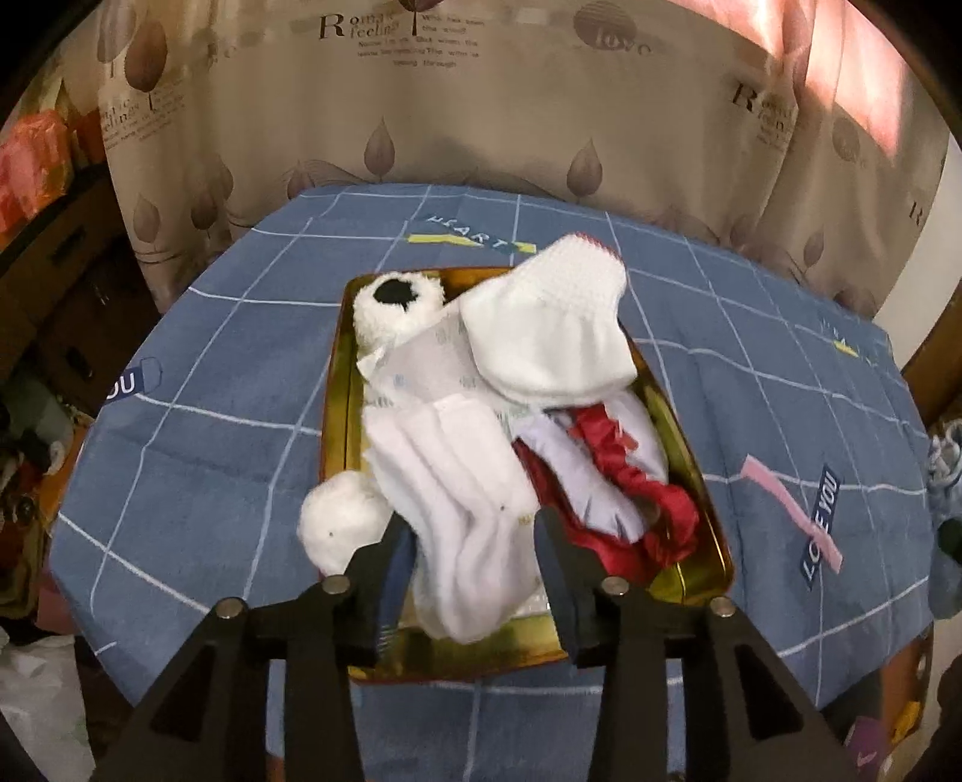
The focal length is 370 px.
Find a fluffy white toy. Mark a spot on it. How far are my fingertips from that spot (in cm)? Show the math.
Where the fingertips would meet: pixel (473, 511), depth ~ 13.1 cm
Fluffy white toy: pixel (402, 302), depth ~ 21.6 cm
Ahead = object depth - fingertip depth = 21.6 - 13.1 = 8.5 cm
Right of the fingertips ~ -4.4 cm
Down from the fingertips ~ -10.4 cm
Distance = sqrt(ahead**2 + right**2 + down**2) = sqrt(8.5**2 + (-4.4)**2 + (-10.4)**2) = 14.1 cm
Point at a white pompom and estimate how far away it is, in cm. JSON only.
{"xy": [346, 514], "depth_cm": 11.7}
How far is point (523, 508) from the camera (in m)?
0.118
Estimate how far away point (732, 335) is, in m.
0.311
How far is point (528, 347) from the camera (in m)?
0.174
